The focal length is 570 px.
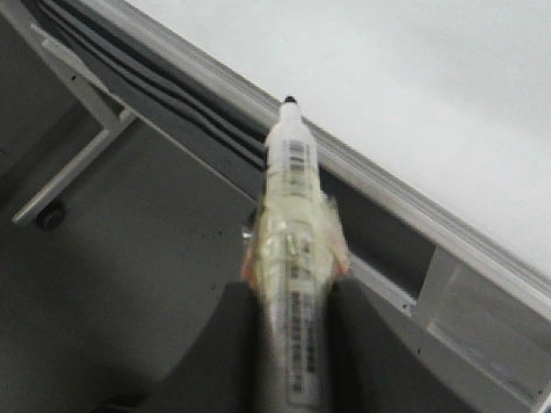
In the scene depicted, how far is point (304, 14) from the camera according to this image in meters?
0.28

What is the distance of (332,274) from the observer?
11.5 cm

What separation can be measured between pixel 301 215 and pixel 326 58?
0.587ft

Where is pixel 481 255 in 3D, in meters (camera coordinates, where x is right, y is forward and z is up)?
(0.099, 0.274, -0.024)

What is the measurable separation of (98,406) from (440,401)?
1130 millimetres

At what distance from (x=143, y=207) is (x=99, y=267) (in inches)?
5.92

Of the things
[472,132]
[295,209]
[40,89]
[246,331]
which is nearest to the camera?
[246,331]

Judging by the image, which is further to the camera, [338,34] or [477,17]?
[338,34]

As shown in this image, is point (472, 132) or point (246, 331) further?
point (472, 132)

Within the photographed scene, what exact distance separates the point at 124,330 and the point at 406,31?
1.02 m

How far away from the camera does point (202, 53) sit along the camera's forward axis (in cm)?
34.2

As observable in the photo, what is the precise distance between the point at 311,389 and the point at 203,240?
1098 mm

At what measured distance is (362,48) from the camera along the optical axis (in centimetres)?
26.8

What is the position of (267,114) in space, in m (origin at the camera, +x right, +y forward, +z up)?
(-0.005, 0.323, 0.053)

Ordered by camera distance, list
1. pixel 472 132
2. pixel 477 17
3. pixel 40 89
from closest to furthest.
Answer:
pixel 477 17 < pixel 472 132 < pixel 40 89

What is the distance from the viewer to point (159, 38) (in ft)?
1.17

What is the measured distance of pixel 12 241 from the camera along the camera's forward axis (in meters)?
1.26

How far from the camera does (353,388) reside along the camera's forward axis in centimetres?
8.4

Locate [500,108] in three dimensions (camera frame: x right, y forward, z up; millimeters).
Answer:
(96, 238, 42)

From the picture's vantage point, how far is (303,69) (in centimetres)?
29.7

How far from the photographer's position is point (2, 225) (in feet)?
4.13

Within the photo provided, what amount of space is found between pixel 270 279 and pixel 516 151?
0.563ft

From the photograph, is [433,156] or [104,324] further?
[104,324]
